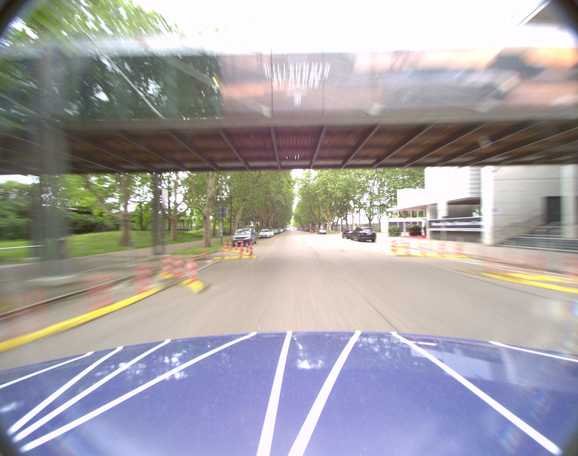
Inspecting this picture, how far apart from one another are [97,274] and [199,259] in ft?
15.5

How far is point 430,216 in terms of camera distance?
25001 millimetres

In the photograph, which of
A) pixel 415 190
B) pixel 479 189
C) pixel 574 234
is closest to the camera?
pixel 574 234

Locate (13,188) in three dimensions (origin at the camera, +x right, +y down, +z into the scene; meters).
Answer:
(-32.02, -4.78, 23.46)

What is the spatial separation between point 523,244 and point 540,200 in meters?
4.47

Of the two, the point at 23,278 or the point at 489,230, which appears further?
the point at 489,230

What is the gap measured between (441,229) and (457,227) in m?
2.02

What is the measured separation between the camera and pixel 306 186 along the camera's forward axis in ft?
194

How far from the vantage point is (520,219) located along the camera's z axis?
1543cm

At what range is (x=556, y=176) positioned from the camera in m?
15.4

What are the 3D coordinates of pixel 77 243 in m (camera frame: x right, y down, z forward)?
(-19.35, 1.18, 18.44)

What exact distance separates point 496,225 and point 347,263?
14.6 m

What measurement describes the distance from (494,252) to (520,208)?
5.76 metres

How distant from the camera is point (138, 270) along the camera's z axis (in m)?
9.33

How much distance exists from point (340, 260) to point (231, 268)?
5271 mm

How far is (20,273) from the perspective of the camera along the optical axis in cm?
861

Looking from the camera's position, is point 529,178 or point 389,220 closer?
point 529,178

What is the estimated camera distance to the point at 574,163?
10.5 m

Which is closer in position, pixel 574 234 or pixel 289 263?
pixel 289 263

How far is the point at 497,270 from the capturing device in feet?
27.0

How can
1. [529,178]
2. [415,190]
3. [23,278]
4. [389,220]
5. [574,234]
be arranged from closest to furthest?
1. [23,278]
2. [574,234]
3. [529,178]
4. [415,190]
5. [389,220]

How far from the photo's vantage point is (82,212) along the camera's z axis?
35.7 meters

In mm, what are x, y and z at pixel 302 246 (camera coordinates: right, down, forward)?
(1039, 1432, 17528)
